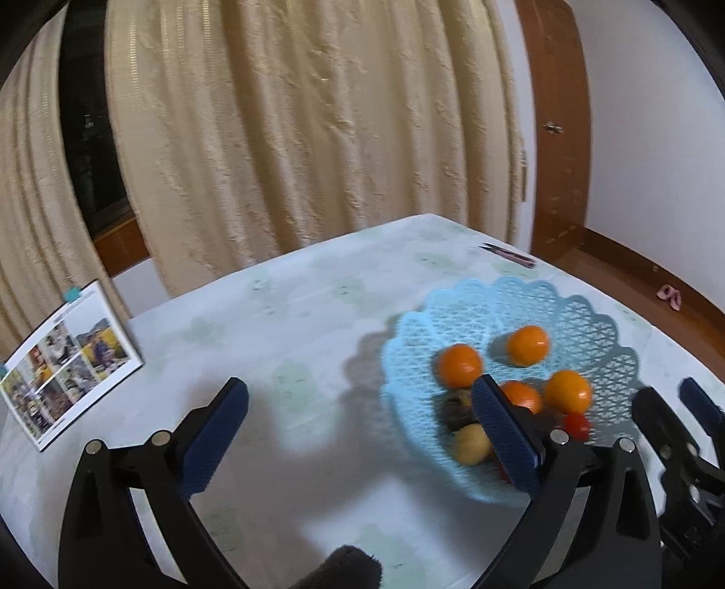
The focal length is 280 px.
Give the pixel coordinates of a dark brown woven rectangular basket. No dark brown woven rectangular basket in view, so I can't say.
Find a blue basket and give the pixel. <584, 317>
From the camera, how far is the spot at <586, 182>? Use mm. approx. 1472 millimetres
